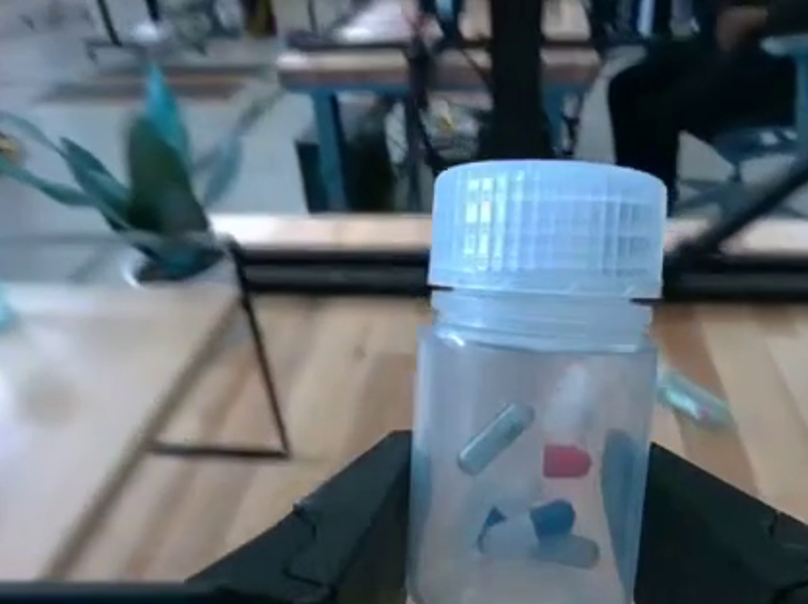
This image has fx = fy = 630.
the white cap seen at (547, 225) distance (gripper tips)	46 millimeters
